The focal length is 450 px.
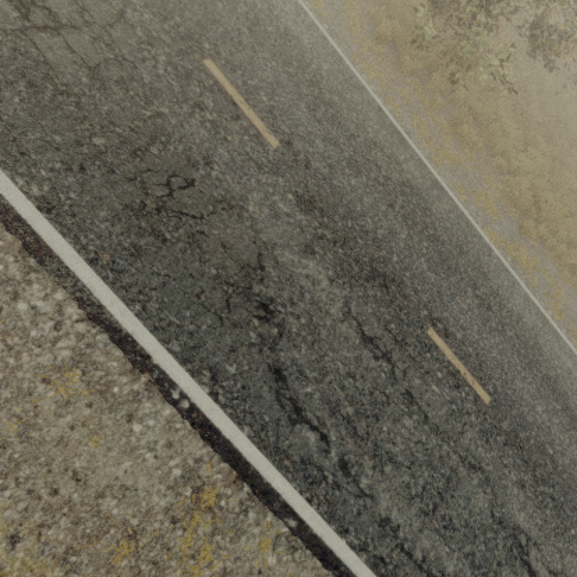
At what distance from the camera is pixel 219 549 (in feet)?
17.1

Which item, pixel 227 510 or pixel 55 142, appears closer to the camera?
pixel 227 510

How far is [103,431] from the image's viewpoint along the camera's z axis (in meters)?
5.08

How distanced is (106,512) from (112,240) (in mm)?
2951

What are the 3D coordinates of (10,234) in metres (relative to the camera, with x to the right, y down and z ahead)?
(-3.00, -0.61, 5.28)

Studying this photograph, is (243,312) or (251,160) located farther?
(251,160)

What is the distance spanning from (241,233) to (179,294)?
1313 millimetres

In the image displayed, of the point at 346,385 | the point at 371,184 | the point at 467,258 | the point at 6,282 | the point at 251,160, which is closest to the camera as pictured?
the point at 6,282

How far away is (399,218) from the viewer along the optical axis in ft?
27.5

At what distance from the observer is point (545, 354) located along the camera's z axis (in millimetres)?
9323

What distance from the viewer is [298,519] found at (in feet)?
18.4

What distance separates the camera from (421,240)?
27.8 ft

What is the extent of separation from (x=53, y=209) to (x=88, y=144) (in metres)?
1.02

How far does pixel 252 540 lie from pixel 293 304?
294 centimetres

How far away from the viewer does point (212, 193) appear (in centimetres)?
649

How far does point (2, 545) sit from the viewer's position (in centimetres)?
442

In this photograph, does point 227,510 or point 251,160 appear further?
point 251,160

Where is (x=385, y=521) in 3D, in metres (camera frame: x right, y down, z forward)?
(1.34, 3.15, 6.06)

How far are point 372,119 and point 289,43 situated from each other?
2.22 metres

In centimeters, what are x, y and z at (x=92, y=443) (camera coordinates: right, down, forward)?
(-195, 157, 491)

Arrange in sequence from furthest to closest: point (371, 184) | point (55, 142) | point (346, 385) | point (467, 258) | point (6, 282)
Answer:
point (467, 258)
point (371, 184)
point (346, 385)
point (55, 142)
point (6, 282)

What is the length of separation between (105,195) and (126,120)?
3.99 feet

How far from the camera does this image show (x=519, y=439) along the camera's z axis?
782cm
